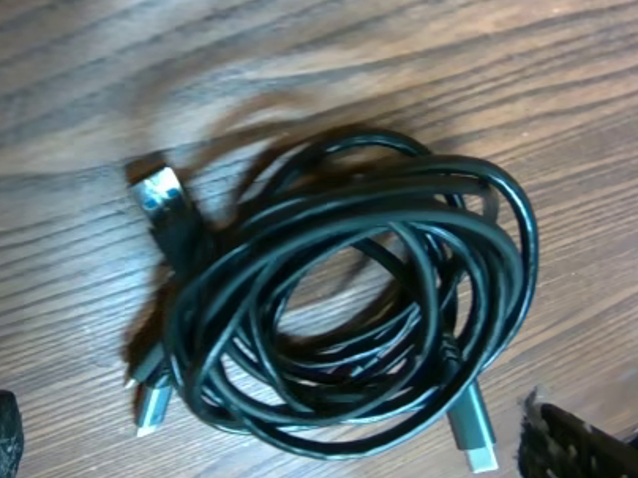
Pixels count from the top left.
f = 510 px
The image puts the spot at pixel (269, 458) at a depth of 23.9 cm.
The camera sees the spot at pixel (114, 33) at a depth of 11.0 cm.
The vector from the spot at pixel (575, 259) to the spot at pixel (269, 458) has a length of 16.6 cm.
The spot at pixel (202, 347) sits 11.3 cm from the camera.
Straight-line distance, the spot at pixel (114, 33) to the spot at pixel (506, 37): 10.7 cm.
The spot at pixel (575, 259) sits 23.5 cm from the camera.
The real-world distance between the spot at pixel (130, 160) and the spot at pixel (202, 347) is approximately 5.2 cm.
